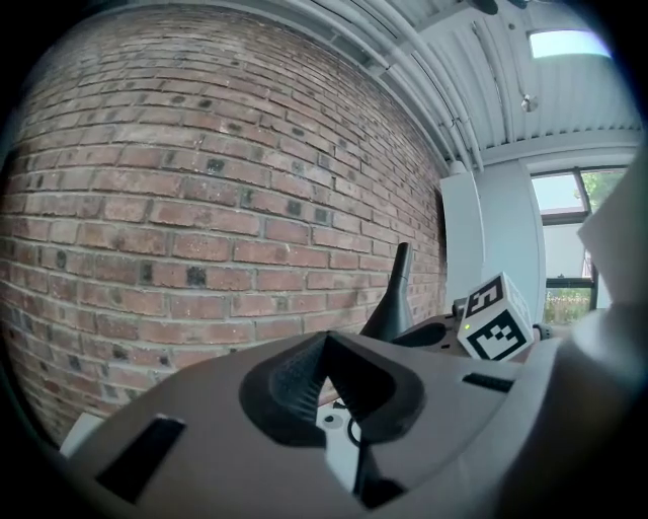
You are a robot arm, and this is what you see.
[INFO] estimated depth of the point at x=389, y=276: 23.6 inches
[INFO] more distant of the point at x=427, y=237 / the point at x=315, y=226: the point at x=427, y=237
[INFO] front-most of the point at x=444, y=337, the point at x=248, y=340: the point at x=444, y=337
